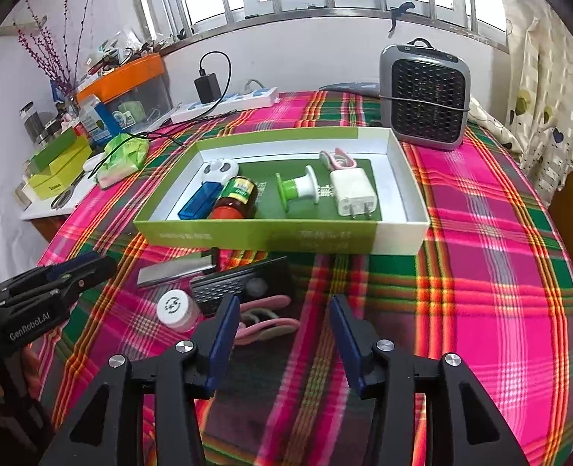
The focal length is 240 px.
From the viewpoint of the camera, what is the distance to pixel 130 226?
0.785 ft

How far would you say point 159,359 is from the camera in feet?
0.210

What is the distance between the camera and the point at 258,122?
0.368 meters

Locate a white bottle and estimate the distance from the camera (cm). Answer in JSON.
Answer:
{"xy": [178, 310], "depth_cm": 13.9}

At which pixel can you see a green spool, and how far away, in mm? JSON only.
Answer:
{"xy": [297, 186], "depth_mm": 193}

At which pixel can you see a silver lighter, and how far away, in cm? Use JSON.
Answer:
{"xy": [174, 270], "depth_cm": 17.3}

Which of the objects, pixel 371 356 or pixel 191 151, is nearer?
pixel 371 356

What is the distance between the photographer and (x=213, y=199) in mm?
224

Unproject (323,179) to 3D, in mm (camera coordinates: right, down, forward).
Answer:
(37, -53, 232)

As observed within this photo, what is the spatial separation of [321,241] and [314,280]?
28mm

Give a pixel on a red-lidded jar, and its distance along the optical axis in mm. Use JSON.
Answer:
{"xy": [235, 202], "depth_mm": 182}

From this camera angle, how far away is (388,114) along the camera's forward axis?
0.248 metres

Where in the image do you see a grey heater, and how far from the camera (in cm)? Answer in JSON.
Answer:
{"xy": [425, 94], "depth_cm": 20.5}

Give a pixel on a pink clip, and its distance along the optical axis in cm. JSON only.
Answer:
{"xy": [263, 323], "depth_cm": 12.9}

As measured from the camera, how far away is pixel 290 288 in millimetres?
144

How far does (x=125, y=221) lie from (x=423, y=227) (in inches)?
12.38

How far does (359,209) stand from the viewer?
18.7 cm

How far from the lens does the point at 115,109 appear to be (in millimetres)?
491

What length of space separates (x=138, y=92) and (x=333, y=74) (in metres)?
0.540

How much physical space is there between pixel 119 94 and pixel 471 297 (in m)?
0.793

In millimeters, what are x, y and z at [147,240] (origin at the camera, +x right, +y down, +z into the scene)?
(-134, 7, 201)

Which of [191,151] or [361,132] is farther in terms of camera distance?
[191,151]

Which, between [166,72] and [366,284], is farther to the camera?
[166,72]
